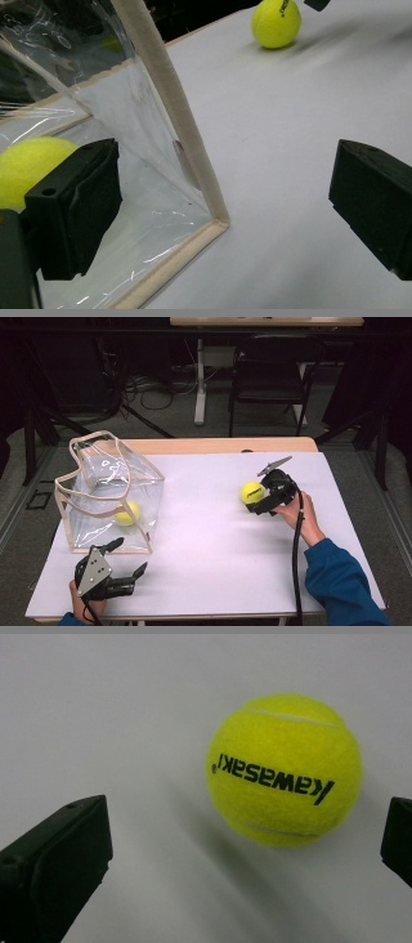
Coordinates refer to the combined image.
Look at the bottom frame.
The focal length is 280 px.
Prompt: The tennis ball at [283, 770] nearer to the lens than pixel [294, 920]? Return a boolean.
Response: True

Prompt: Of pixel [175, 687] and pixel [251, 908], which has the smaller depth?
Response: Pixel [251, 908].

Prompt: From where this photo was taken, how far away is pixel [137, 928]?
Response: 14.0 centimeters.

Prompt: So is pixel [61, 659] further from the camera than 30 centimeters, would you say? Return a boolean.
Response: False

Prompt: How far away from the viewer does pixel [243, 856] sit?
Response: 14.7 centimeters.

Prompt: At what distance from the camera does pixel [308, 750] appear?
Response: 9.3 centimeters.

